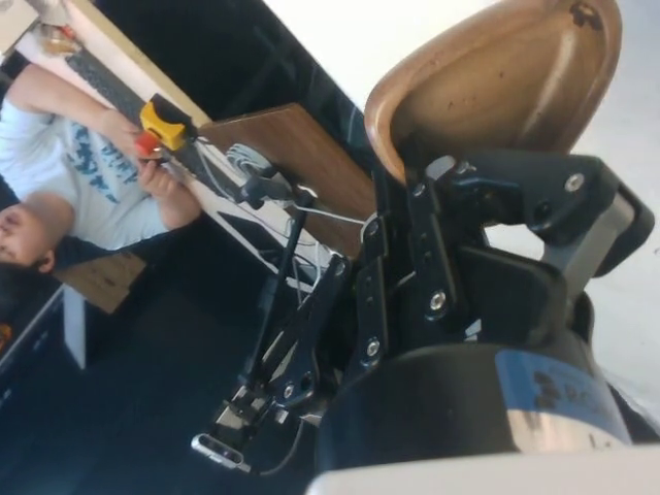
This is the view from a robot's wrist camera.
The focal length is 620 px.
Along the camera's viewing axis, the person at [72, 155] is 1.7 m out.
For pixel [145, 161] versus pixel [640, 134], the deeper object is pixel [145, 161].
The estimated distance from pixel [67, 284] to the person at [72, 155] is 1.6 m.
When pixel [92, 216] and pixel [407, 15] are compared by camera distance, the farther is pixel [92, 216].
Pixel [186, 319] is at a depth of 2.9 m.
The photo places pixel [67, 284] at a depth of 3.1 m.
